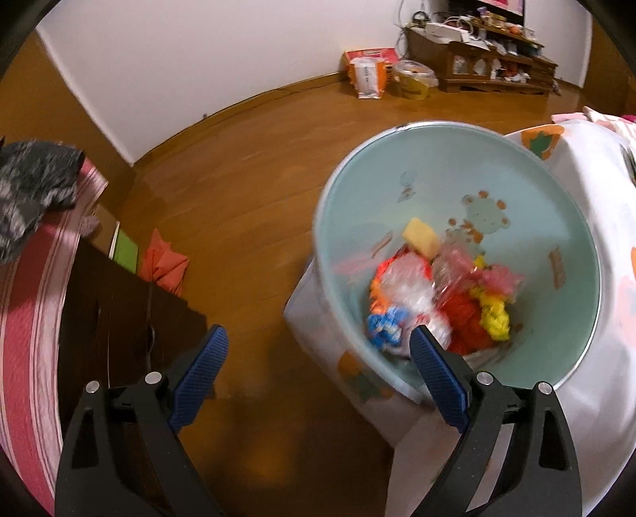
Find out if point x=173, y=201 is farther than 200 centimetres from the camera
Answer yes or no. no
What's the depth to point x=258, y=155? 118.0 centimetres
what depth is point x=438, y=97 at 115.4 centimetres
Does the camera see point x=231, y=283 from a shorter distance than point x=386, y=162? Answer yes or no. no
